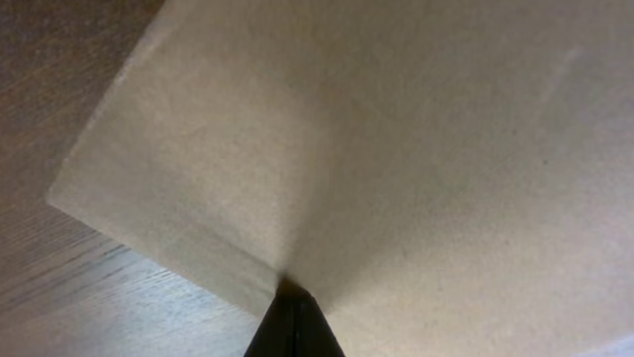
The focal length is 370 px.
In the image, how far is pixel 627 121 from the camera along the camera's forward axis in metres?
0.187

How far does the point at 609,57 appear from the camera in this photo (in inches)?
6.65

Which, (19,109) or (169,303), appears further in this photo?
(169,303)

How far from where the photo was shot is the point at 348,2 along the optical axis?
0.141m

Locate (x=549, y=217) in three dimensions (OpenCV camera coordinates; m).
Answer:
(0.134, 0.022, 0.216)

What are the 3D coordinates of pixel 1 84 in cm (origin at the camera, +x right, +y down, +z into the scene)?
(-14.0, -4.2, 15.6)

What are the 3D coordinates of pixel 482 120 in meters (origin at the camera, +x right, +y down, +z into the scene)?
(0.079, -0.028, 0.179)

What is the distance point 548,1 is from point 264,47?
11.4cm

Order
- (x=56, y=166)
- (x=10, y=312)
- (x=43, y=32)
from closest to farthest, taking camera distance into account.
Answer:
(x=43, y=32), (x=56, y=166), (x=10, y=312)

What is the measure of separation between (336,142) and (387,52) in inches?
1.79

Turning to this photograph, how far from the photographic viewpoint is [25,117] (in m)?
0.164

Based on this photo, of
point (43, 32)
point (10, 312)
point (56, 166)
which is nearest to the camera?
point (43, 32)

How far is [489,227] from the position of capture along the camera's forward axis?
0.215 m

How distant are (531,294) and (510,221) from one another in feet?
0.242

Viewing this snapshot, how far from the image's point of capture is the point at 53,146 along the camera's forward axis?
0.173 metres

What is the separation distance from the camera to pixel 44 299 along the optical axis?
0.739 ft

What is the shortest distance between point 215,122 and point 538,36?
14.6 cm

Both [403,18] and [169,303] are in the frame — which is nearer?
[403,18]

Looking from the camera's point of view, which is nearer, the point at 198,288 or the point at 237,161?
the point at 237,161

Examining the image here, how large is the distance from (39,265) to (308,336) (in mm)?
218

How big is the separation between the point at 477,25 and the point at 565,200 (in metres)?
0.118

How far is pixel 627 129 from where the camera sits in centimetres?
18.9

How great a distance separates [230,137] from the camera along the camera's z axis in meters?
0.170
